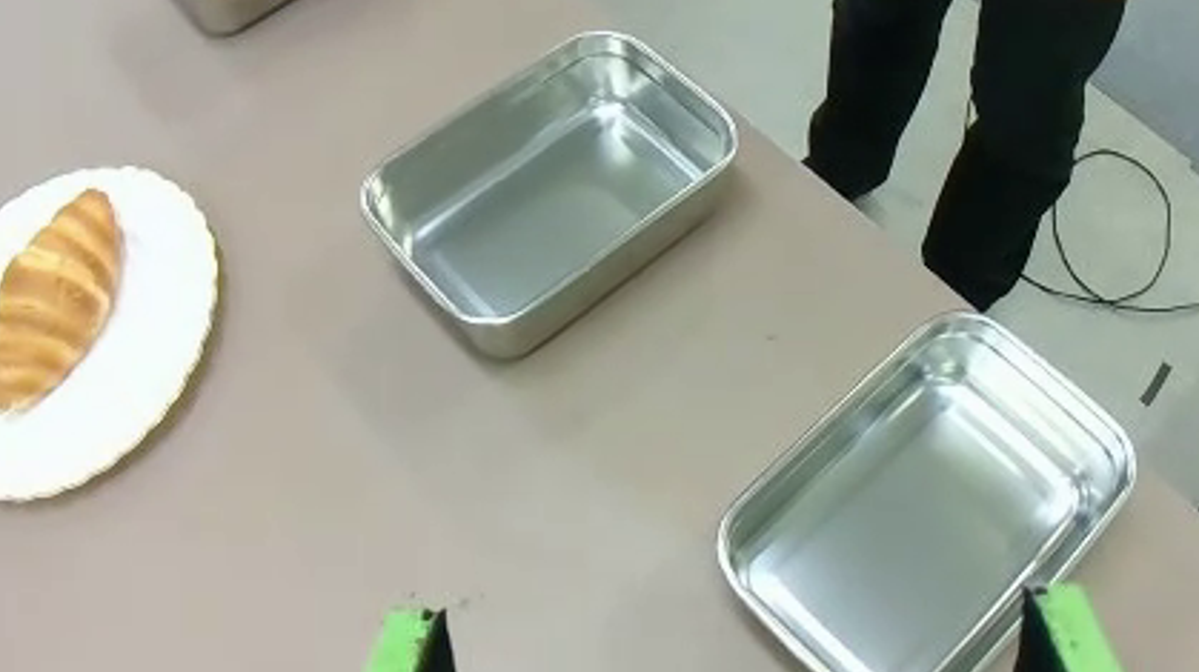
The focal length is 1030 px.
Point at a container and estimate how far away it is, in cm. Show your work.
Location: (582, 167)
Edge pixels: (421, 286), (685, 81)
Apparent span = sqrt((685 - 421)**2 + (286 - 81)**2) = 334 px
Real span ~ 18.9 cm
Distance from the camera = focal length * real span / apparent span = 1030 * 18.9 / 334 = 58.3 cm
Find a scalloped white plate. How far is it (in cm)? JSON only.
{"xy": [35, 453], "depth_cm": 49.8}
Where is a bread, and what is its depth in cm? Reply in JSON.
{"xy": [55, 301], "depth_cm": 51.0}
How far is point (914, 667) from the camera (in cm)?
46.9
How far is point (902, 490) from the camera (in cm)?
51.1
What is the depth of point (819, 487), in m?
0.51
